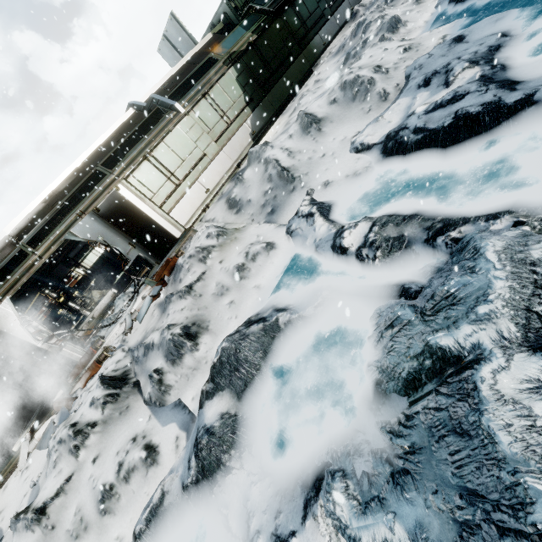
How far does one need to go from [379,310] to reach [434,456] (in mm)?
1760

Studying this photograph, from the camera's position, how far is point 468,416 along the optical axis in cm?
215

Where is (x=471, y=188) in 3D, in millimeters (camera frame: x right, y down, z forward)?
(3213, -1325, 4348)

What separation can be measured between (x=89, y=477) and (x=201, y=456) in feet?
9.20

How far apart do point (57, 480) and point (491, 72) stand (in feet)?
37.5

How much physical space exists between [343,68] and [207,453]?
13.7 meters

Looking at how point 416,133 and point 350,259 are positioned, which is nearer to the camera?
point 350,259

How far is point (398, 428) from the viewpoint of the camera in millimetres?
2730

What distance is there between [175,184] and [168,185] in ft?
0.99

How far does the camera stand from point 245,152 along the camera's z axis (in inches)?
470

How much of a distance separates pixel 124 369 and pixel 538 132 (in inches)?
373

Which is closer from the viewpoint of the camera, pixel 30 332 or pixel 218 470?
pixel 218 470

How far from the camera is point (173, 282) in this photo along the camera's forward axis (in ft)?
26.6

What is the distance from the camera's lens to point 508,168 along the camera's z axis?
407cm

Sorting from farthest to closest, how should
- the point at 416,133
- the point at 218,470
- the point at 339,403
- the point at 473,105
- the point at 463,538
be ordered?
the point at 416,133 > the point at 473,105 > the point at 218,470 > the point at 339,403 > the point at 463,538

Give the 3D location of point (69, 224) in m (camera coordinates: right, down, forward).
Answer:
(-6.65, -1.52, 8.92)

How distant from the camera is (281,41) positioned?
42.0ft

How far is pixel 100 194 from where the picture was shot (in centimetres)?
934

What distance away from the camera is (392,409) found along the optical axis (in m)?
2.92

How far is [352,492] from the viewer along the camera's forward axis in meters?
2.66

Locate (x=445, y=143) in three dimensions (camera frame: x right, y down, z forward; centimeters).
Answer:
(313, -228, 484)

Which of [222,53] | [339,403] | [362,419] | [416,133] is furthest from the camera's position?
[222,53]
